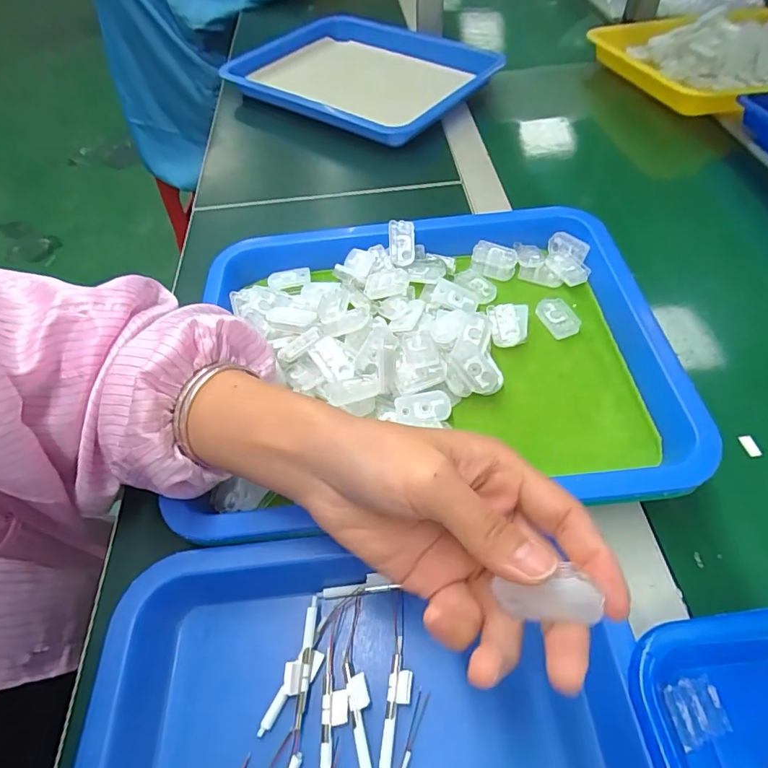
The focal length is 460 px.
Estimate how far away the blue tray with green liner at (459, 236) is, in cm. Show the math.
Endpoints: (160, 498), (723, 439)
True size ≈ 42.1 cm
Size in the image = √((723 - 160)² + (498 - 439)²) = 566 px
Distance from the camera = focal length · true size / size in the image = 460 · 42.1 / 566 = 34.2 cm
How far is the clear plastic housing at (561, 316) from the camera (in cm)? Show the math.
Endpoints: (543, 299), (573, 336)
True size ≈ 3.7 cm
Size in the image = √((573 - 543)² + (336 - 299)²) = 48 px
Distance from the camera = focal length · true size / size in the image = 460 · 3.7 / 48 = 35.5 cm
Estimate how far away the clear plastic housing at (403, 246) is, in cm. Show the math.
Endpoints: (401, 220), (402, 267)
True size ≈ 4.0 cm
Size in the image = √((402 - 401)² + (267 - 220)²) = 47 px
Distance from the camera = focal length · true size / size in the image = 460 · 4.0 / 47 = 39.1 cm
